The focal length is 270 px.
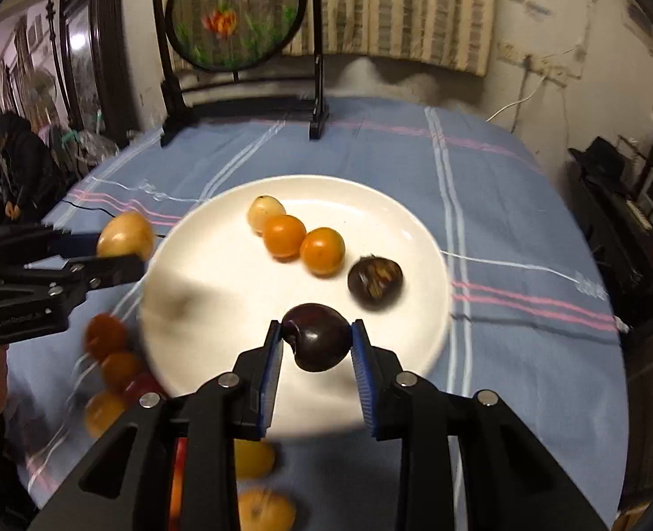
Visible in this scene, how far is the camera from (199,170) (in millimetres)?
374

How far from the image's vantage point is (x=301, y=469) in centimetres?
13.9

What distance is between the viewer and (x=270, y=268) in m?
0.246

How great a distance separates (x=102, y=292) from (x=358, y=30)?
1.106 meters

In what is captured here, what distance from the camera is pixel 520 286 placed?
21.8 cm

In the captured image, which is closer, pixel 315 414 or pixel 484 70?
pixel 315 414

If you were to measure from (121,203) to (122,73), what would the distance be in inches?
57.72

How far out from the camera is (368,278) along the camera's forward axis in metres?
0.207

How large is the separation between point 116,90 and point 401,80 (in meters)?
1.532

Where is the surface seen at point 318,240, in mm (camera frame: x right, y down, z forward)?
(-7, -20, 221)

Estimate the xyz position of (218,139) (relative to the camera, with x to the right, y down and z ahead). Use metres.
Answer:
(-0.202, -0.236, 0.447)

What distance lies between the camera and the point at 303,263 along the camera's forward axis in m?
0.248

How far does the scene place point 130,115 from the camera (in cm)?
115.1

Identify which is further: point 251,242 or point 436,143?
point 436,143

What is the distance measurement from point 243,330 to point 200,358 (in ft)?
0.136

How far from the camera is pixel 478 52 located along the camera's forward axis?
60.5cm

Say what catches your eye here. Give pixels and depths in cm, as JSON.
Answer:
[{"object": "dark purple plum", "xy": [318, 337], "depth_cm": 11.0}]

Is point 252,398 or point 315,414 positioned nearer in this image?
point 252,398
